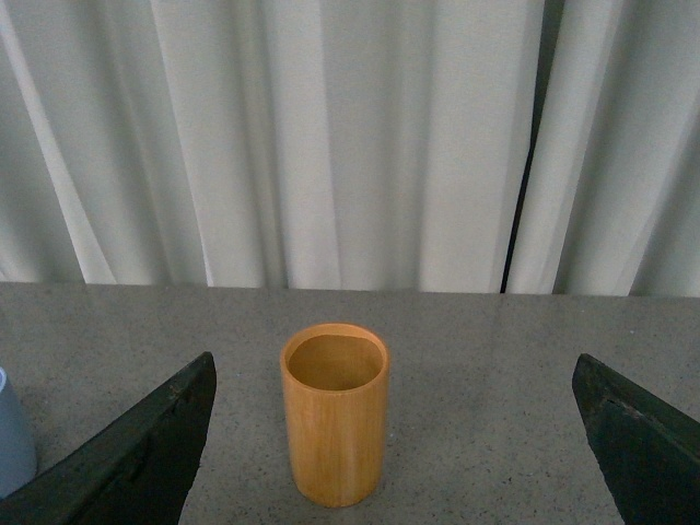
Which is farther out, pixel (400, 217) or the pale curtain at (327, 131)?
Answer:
pixel (400, 217)
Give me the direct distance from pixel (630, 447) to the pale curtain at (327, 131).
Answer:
19.2 in
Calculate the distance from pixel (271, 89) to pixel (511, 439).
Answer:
18.6 in
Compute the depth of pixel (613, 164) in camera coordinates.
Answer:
21.9 in
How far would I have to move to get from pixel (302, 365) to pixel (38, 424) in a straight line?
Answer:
11.9 in
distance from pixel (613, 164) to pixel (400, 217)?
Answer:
11.1 in
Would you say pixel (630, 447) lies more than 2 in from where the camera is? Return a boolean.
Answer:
true
